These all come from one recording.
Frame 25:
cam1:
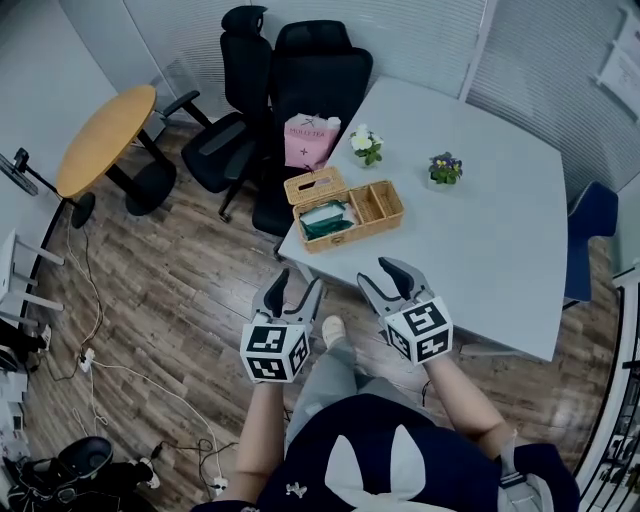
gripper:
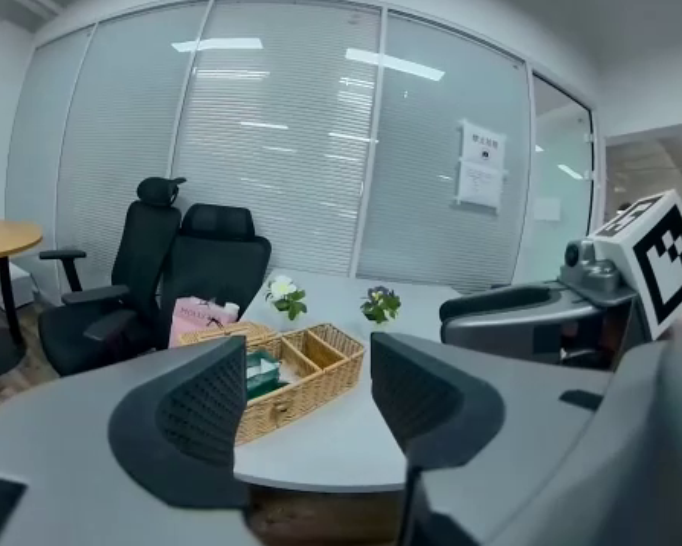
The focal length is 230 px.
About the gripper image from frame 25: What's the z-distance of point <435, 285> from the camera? about 1.291 m
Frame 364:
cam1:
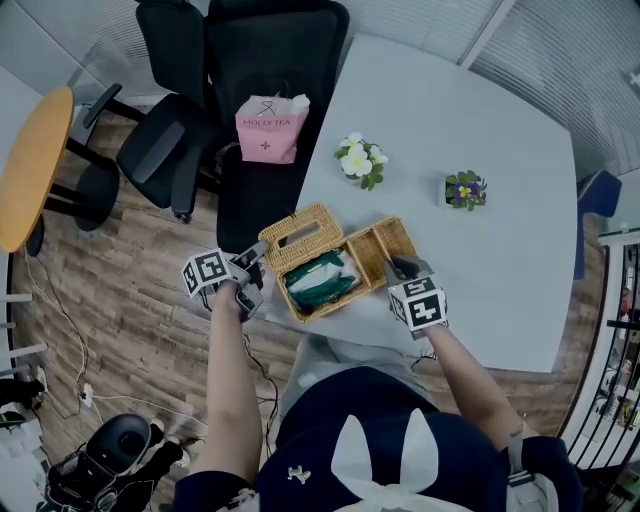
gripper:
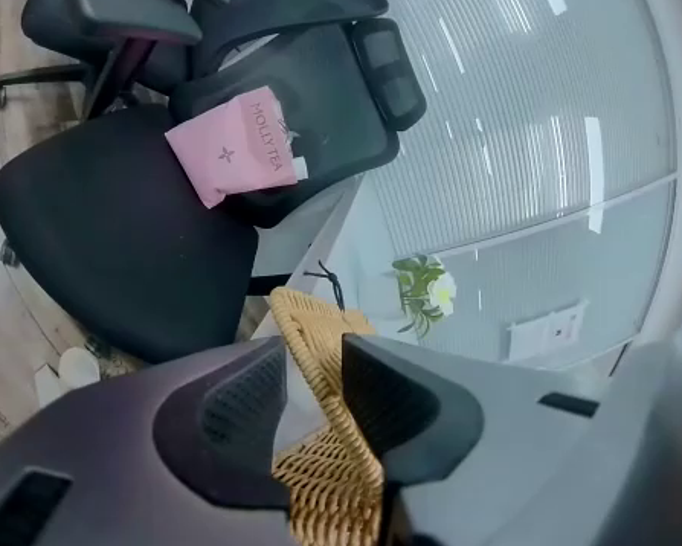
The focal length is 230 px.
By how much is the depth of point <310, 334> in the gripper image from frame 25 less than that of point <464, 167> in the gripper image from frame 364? 0.253 m
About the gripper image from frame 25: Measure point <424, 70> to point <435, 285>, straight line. about 1.245 m
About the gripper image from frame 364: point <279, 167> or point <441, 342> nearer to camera point <279, 167>
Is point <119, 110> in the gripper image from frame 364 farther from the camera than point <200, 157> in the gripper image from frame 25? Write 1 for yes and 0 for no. 0
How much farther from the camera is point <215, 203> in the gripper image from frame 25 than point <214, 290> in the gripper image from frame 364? 0.585 m
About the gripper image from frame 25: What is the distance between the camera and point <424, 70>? about 0.986 m
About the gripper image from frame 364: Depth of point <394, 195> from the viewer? about 0.843 m
